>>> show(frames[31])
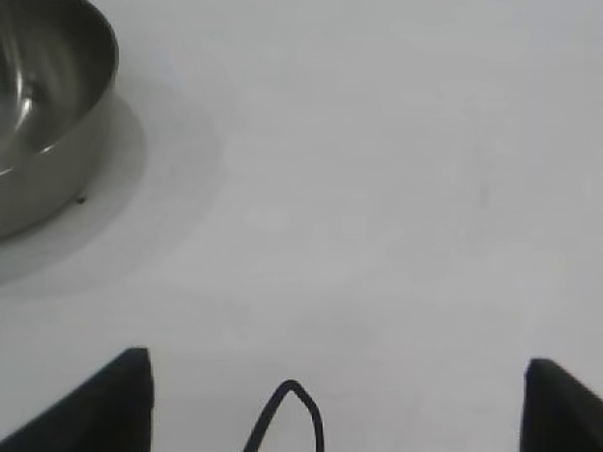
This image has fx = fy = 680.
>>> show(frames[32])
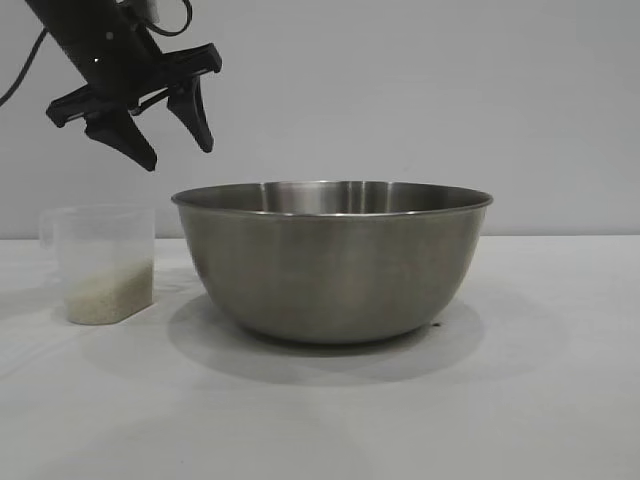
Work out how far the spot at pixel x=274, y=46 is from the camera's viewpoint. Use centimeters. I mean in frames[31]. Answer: about 58.3 cm
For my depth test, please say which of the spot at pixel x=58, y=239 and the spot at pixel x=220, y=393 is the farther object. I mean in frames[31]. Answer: the spot at pixel x=58, y=239
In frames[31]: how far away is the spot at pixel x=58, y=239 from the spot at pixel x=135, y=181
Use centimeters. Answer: about 6.5 cm
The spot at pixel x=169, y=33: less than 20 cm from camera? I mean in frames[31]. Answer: no
